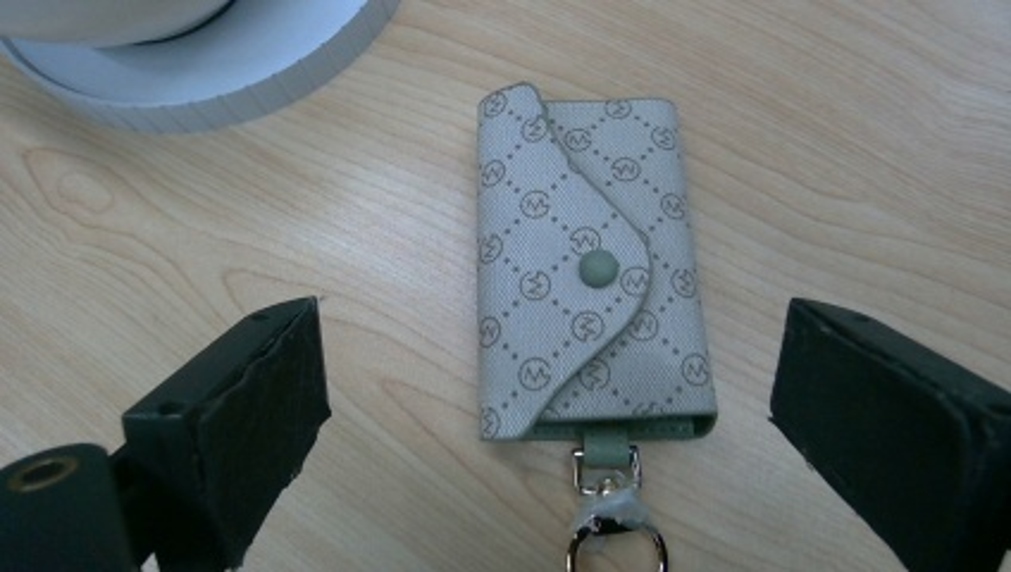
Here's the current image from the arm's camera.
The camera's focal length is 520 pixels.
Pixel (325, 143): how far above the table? Its height is 0 mm.
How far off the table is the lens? It's 160 mm up.
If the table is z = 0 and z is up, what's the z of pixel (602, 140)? Its height is 18 mm.
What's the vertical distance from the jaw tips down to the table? The drop is 50 mm.
